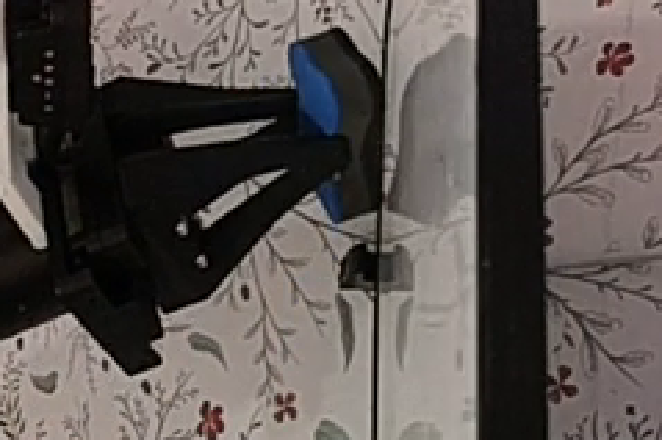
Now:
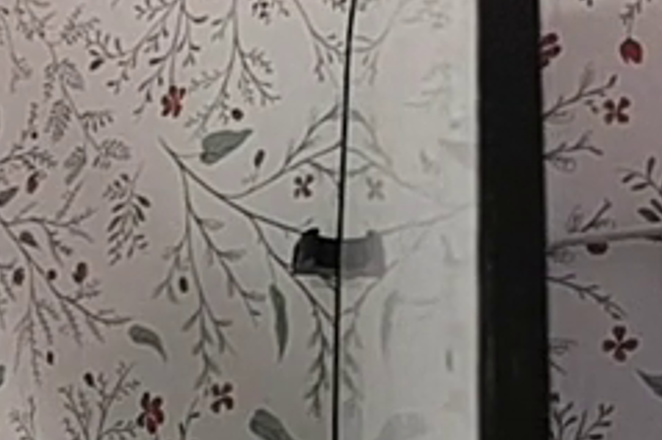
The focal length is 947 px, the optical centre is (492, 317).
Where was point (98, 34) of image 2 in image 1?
[154, 38]
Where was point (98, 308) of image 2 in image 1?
hidden
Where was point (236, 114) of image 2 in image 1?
hidden
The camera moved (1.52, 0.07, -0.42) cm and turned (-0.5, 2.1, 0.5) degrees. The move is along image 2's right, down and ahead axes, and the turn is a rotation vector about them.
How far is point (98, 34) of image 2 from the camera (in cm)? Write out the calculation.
Match in image 1: (154, 38)
Lens distortion: too large to triangulate
Depth by eye ≈ 51.1 cm
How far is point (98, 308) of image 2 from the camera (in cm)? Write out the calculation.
Match in image 1: hidden, so can't triangulate
Depth by eye ≈ 46.5 cm
